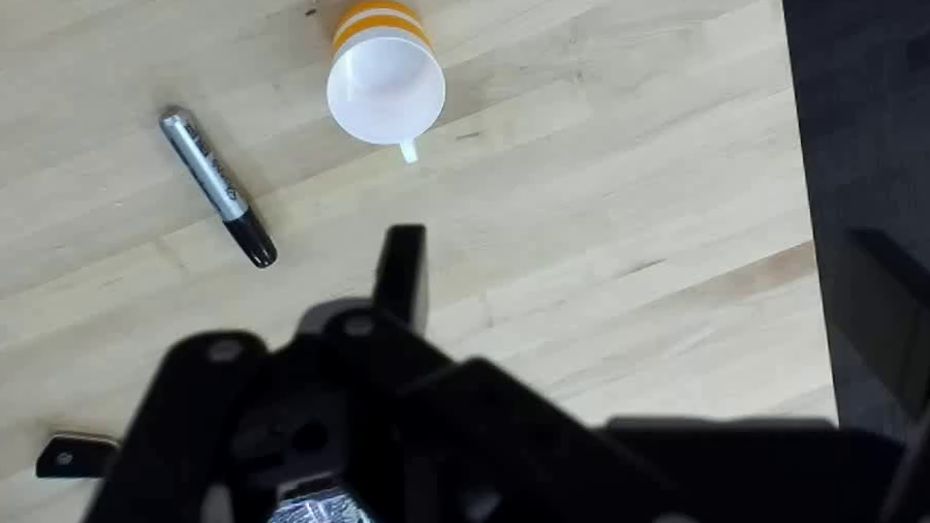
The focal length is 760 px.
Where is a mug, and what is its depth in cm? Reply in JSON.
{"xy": [388, 79], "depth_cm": 47.6}
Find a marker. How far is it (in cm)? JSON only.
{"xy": [185, 137], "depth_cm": 52.8}
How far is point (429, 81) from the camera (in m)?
0.472
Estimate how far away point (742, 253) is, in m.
0.701
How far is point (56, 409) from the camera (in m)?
0.654
